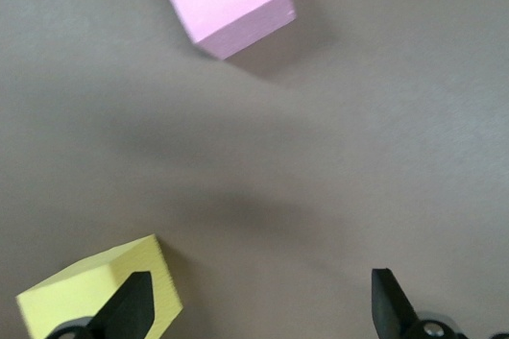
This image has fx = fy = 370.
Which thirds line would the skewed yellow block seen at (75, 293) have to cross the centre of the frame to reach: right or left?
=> right
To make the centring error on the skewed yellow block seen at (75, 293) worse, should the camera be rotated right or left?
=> right
